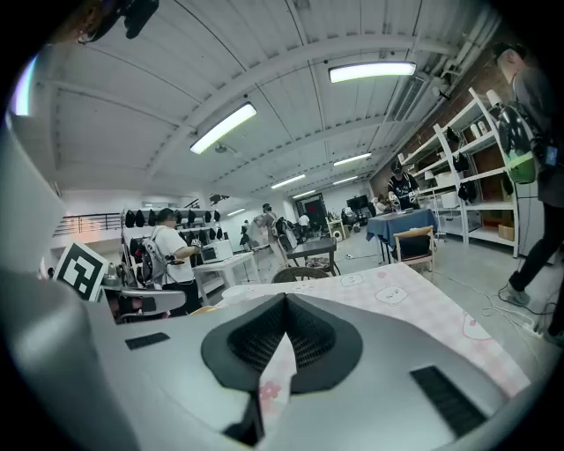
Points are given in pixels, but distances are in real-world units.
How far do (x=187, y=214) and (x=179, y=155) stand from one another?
4.179 feet

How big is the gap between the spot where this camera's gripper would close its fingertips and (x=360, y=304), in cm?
31.0

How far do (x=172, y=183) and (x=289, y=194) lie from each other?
13.360 feet

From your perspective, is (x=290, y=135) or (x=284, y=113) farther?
(x=290, y=135)

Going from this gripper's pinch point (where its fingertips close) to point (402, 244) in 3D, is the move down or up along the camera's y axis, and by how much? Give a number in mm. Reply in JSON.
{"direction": "down", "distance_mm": 89}

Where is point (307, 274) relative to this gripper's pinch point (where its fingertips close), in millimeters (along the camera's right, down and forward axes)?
(202, 317, 965)

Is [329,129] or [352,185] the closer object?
[329,129]

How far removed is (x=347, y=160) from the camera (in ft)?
12.979

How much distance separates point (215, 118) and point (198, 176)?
2067 mm

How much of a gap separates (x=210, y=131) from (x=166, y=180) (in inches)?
81.79

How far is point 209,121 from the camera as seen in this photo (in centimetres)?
167.1

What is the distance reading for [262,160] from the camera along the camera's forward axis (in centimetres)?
334.0

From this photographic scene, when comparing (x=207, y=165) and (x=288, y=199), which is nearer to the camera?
(x=207, y=165)

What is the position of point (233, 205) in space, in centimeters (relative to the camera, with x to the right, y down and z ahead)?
(-203.9, -99.4, 524.9)

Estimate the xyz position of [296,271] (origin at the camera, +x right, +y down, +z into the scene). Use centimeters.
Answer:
(10.4, 34.0, 105.5)

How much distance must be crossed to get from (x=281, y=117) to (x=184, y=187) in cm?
292.6

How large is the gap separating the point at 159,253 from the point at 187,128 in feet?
6.162

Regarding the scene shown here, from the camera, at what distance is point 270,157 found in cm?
325.9

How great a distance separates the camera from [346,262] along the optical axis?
8.852ft

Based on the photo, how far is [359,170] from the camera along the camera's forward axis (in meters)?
4.871

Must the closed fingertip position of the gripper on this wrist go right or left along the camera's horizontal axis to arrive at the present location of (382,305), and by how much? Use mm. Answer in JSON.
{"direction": "right", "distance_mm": 245}

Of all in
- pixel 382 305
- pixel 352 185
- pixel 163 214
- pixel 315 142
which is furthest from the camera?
pixel 352 185

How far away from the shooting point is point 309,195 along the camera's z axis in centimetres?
527.3

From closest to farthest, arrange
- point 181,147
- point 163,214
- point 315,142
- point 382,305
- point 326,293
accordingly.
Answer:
point 382,305
point 326,293
point 163,214
point 181,147
point 315,142

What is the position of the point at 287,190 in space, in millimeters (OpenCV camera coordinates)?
(166, -1604, 5336)

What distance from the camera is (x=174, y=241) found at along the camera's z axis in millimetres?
1143

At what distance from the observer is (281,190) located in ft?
17.325
